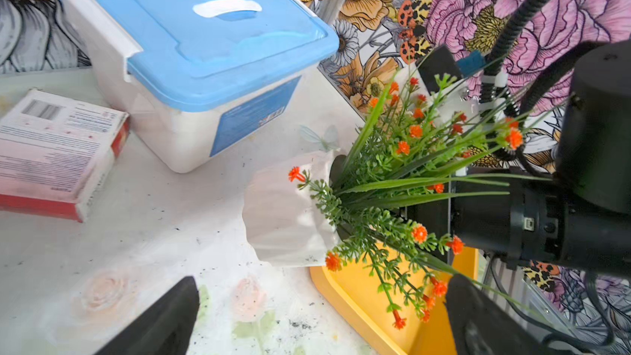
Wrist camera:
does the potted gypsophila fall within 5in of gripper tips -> Yes
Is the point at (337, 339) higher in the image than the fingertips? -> No.
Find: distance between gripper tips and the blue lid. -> Close to 12.5in.
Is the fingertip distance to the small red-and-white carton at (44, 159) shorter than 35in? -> Yes
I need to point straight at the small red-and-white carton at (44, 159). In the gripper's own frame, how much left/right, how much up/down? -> The gripper should go 12.1in to the left and 1.8in down.
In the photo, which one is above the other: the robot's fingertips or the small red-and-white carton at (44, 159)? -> In the photo, the small red-and-white carton at (44, 159) is above the robot's fingertips.
